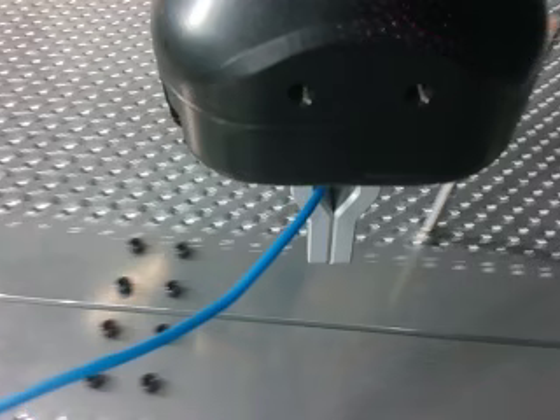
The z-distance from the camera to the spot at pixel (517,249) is 15 in.
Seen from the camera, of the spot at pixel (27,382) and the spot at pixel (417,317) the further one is the spot at pixel (417,317).
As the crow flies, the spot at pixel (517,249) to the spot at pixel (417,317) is 4 in.
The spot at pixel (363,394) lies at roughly 12 in from the camera.
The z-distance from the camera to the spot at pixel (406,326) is 13 in.
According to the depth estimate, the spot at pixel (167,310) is 13 in from the camera.
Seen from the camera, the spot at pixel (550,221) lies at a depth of 15 in.
